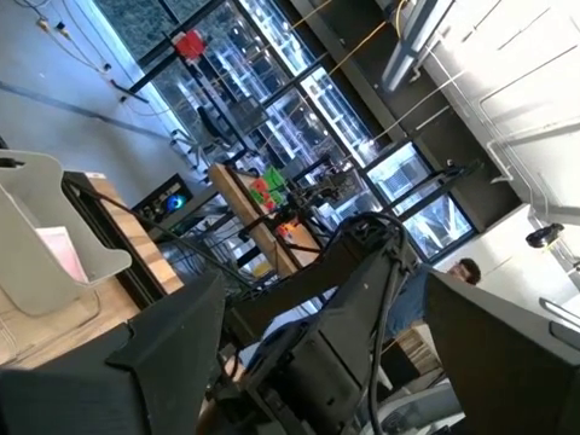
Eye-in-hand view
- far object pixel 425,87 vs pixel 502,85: pixel 425,87
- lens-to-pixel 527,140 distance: 3.6 m
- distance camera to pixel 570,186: 3.4 m
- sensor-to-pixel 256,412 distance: 0.2 m
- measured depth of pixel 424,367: 4.4 m
